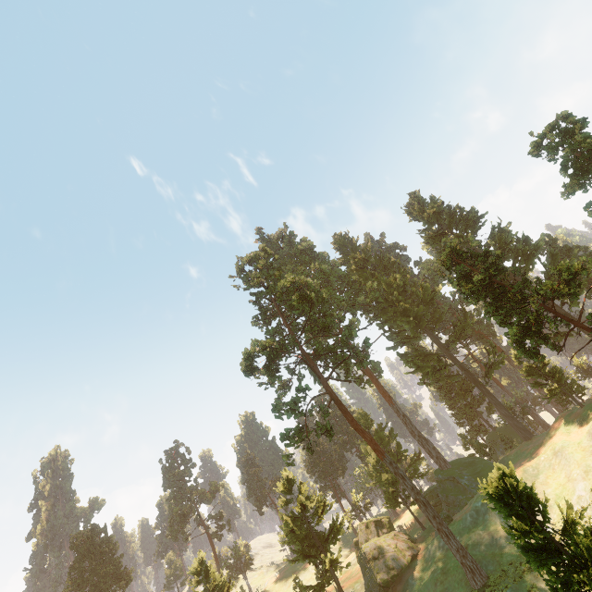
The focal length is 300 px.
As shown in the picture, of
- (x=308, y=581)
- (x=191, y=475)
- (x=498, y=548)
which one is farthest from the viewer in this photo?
(x=191, y=475)

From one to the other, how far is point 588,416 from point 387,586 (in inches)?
1140

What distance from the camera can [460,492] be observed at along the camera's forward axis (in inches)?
1542

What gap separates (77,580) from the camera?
54.2 m

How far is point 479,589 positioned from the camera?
85.4ft

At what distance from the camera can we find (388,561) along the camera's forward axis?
3412 cm

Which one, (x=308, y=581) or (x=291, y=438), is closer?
(x=291, y=438)

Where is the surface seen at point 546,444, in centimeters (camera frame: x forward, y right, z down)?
(3559, 3009, 1785)

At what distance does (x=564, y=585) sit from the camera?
10.9 m

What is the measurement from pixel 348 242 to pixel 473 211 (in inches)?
970

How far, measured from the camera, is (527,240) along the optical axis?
42.6m

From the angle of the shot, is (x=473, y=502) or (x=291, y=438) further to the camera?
(x=473, y=502)

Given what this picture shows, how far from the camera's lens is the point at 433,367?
47844mm

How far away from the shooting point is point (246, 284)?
46312 millimetres

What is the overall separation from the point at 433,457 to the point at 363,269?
3467 cm

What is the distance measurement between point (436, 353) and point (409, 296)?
1223 cm

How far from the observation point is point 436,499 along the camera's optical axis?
151ft

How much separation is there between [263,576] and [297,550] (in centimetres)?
4969

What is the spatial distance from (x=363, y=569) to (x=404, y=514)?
2508cm

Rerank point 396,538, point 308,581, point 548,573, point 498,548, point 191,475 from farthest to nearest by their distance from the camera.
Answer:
point 191,475 > point 308,581 > point 396,538 > point 498,548 > point 548,573

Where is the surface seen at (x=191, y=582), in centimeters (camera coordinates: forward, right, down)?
(3809, -1339, 3684)

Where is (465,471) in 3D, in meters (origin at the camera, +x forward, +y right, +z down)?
(41.53, 23.82, 24.59)

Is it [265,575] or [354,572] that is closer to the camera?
[354,572]
